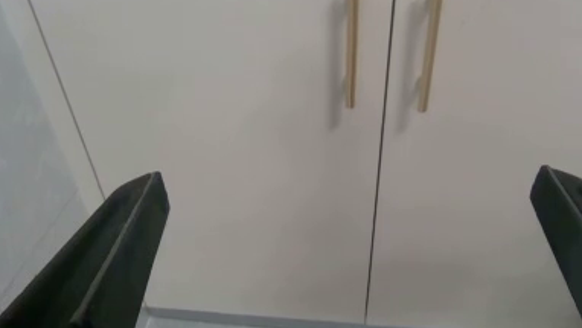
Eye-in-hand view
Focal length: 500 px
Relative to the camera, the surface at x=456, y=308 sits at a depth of 0.784 meters.
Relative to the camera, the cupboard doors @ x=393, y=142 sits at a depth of 0.604 meters.
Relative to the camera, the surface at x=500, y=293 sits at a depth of 0.746 meters.
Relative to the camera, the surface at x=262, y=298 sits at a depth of 0.828 meters.
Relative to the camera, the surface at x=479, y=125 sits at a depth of 0.574 meters.
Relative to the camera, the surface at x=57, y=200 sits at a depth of 0.677 meters.
